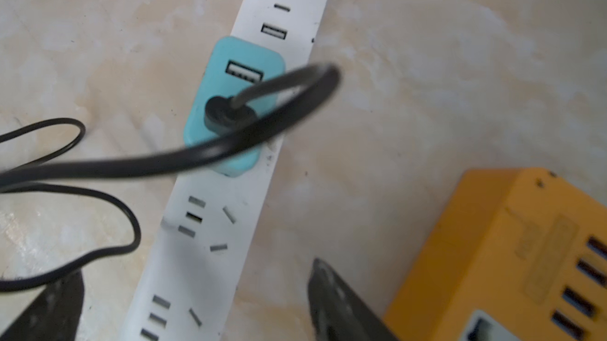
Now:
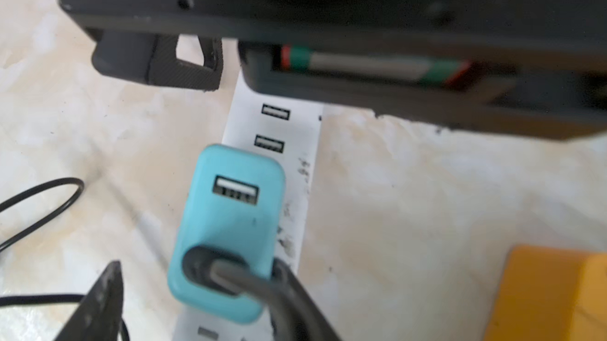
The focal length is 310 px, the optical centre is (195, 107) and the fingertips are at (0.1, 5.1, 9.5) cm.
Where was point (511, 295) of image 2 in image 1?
[456, 204]
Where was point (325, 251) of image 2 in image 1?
[303, 158]
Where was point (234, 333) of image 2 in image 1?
[218, 202]
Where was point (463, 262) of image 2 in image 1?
[422, 177]
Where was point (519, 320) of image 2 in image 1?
[457, 220]
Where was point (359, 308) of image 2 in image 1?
[326, 205]
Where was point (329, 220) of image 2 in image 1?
[310, 134]
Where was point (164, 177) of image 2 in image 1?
[169, 88]
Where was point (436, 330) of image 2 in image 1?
[388, 228]
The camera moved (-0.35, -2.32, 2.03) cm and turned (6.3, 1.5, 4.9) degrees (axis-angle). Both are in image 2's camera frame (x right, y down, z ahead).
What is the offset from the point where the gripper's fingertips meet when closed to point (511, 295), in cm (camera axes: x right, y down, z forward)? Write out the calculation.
Match in image 1: (456, 204)
Lens distortion: small
Corrected for the turn = (456, 204) rotated by (-6.3, -1.5, -4.9) degrees = (461, 217)
Parallax in y = 217 - 295 = -78 px
Pixels from centre = 217 - 107 = 110 px
Depth = (focal length × move down - pixels from centre × move ahead) / parallax = (310 × (-2.32) - 110 × 2.03) / (-78) = (-719.2 - 223.3) / (-78) = -942.5 / (-78) = 12.1 cm
Right of the camera ≈ 12.4 cm
Down from the camera ≈ 6.9 cm
Offset = (right, down, depth) - fingertips = (12.4, 6.9, 12.1) - (0.1, 5.1, 9.5) = (12.3, 1.8, 2.6) cm
Is that point where the fingertips would close? no
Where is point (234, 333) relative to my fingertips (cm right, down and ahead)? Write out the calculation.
Match in image 1: (218, 202)
Lens distortion: small
Corrected for the turn = (218, 202) rotated by (-6.3, -1.5, -4.9) degrees = (220, 238)
Parallax in y = 238 - 333 = -95 px
Pixels from centre = 238 - 107 = 131 px
Depth = (focal length × move down - pixels from centre × move ahead) / parallax = (310 × (-2.32) - 131 × 2.03) / (-95) = (-719.2 - 265.93) / (-95) = -985.13 / (-95) = 10.4 cm
Right of the camera ≈ 1.3 cm
Down from the camera ≈ 7.1 cm
Offset = (right, down, depth) - fingertips = (1.3, 7.1, 10.4) - (0.1, 5.1, 9.5) = (1.2, 2.0, 0.9) cm
Is that point where the fingertips would close? no
